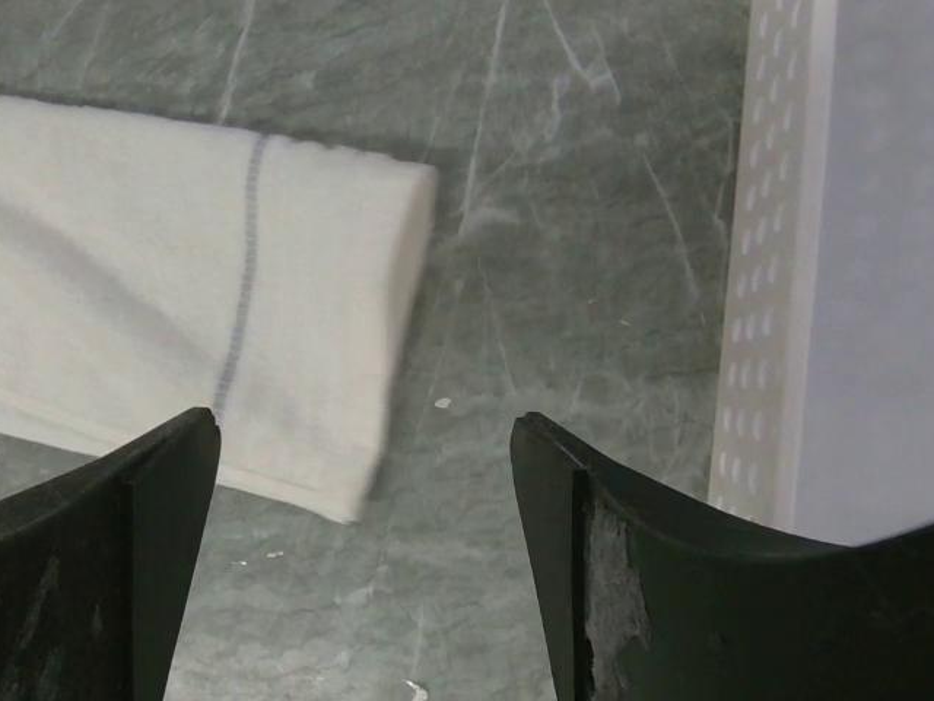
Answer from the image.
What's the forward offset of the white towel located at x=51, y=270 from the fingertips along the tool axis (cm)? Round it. Around 14 cm to go.
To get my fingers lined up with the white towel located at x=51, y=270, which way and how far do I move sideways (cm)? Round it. It's 15 cm left.
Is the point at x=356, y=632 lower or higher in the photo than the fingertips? In the photo, the point at x=356, y=632 appears lower than the fingertips.
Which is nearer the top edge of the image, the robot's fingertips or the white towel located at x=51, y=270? The white towel located at x=51, y=270 is closer to the top edge than the robot's fingertips.
